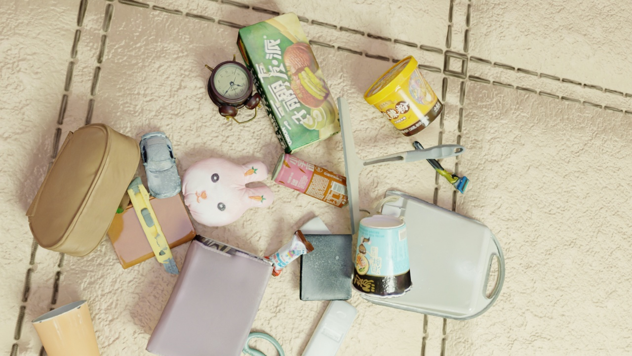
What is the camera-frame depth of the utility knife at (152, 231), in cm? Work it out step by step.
Opposite edges: (134, 178), (173, 274)
Physical size parallel to the image plane ~ 17.1 cm
Apparent size = sqrt((173 - 134)**2 + (274 - 178)**2) = 104 px
Focal length ~ 450 px
Depth = focal length * physical size / apparent size = 450 * 17.1 / 104 = 74.0 cm
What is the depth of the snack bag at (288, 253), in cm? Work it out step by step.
Opposite edges: (272, 274), (312, 245)
Physical size parallel to the image plane ~ 8.8 cm
Apparent size = sqrt((312 - 272)**2 + (274 - 245)**2) = 49 px
Depth = focal length * physical size / apparent size = 450 * 8.8 / 49 = 80.8 cm
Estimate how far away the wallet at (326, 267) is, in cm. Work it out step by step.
Opposite edges: (326, 234), (326, 300)
Physical size parallel to the image plane ~ 12.0 cm
Apparent size = 300 - 234 = 66 px
Depth = focal length * physical size / apparent size = 450 * 12.0 / 66 = 81.8 cm
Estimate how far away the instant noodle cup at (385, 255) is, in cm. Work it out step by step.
Opposite edges: (381, 214), (381, 297)
Physical size parallel to the image plane ~ 14.5 cm
Apparent size = 297 - 214 = 83 px
Depth = focal length * physical size / apparent size = 450 * 14.5 / 83 = 78.6 cm
